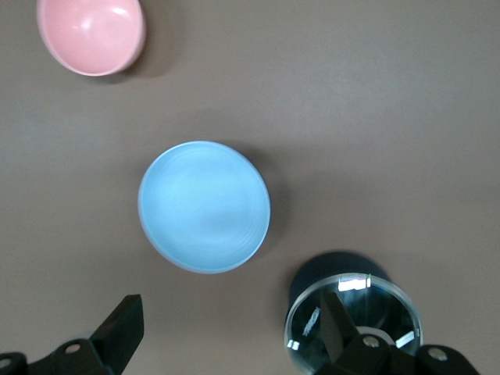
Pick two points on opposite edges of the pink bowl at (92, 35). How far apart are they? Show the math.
Actual size: about 13.6 cm
Edge pixels: (41, 38), (144, 38)
Size in the image = 144 - 41 = 103 px
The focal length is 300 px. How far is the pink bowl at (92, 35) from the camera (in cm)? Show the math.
Depth = focal length * actual size / size in the image = 300 * 13.6 / 103 = 39.6 cm
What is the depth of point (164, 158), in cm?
43.8
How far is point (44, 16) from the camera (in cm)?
39.3
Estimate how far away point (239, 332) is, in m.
0.504
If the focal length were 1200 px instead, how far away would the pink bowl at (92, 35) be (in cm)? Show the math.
Depth = focal length * actual size / size in the image = 1200 * 13.6 / 103 = 158.4 cm
